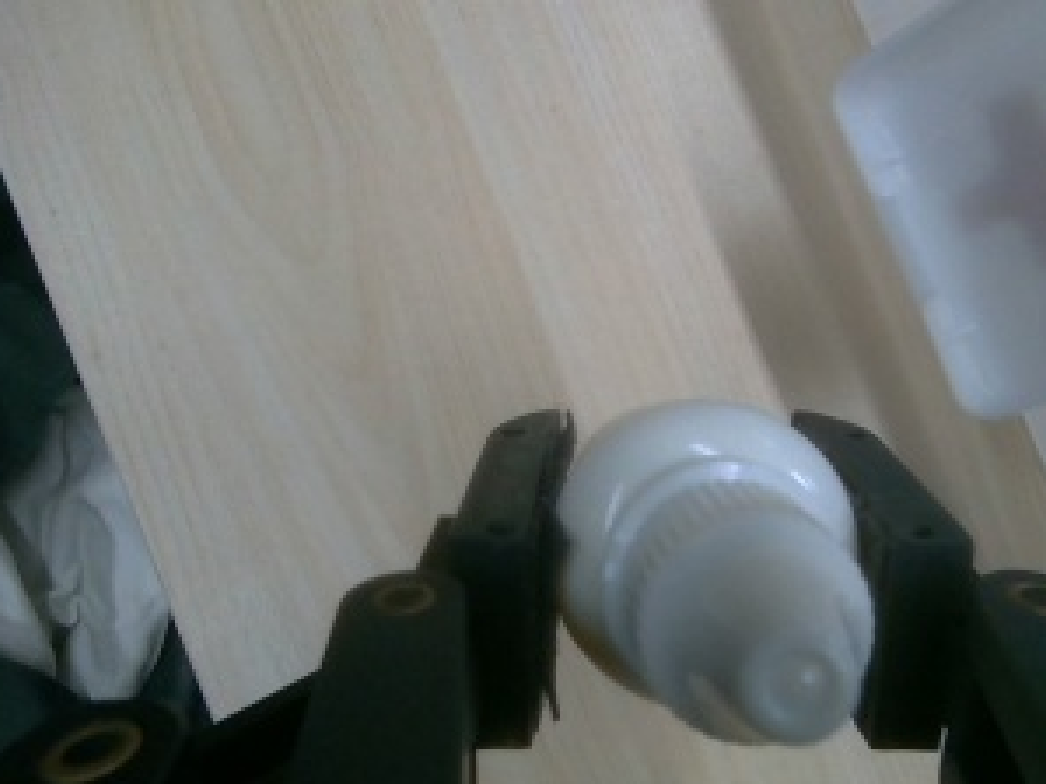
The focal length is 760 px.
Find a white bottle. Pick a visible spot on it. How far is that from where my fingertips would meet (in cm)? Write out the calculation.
Where the fingertips would meet: at (664, 464), depth ~ 11.2 cm
White bottle: at (711, 572), depth ~ 6.6 cm
Ahead = object depth - fingertip depth = 6.6 - 11.2 = -4.6 cm
Right of the fingertips ~ 0.1 cm
Down from the fingertips ~ 0.7 cm
Total distance = sqrt(ahead**2 + right**2 + down**2) = sqrt((-4.6)**2 + 0.1**2 + 0.7**2) = 4.7 cm
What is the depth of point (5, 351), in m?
0.235
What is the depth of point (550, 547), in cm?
8.4
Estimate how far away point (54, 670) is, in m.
0.256
